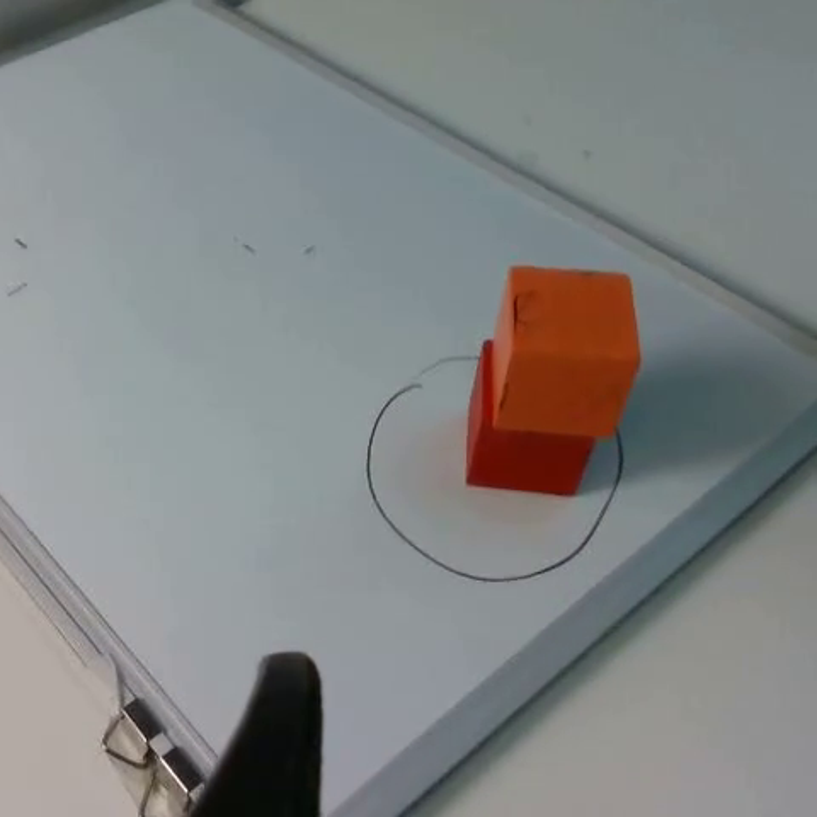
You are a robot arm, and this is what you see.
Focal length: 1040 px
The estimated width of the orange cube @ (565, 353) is 6.1 cm.
